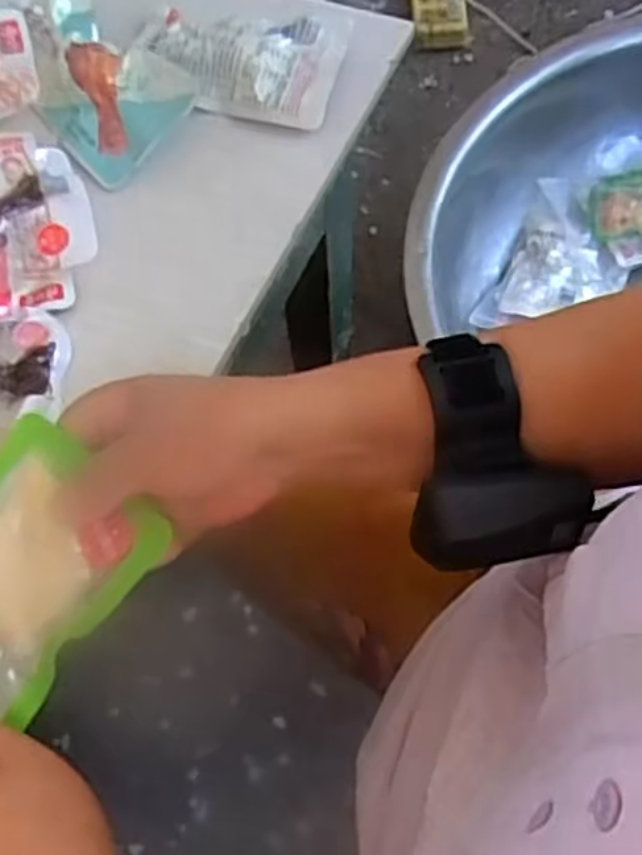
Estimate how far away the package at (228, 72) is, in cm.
53.8
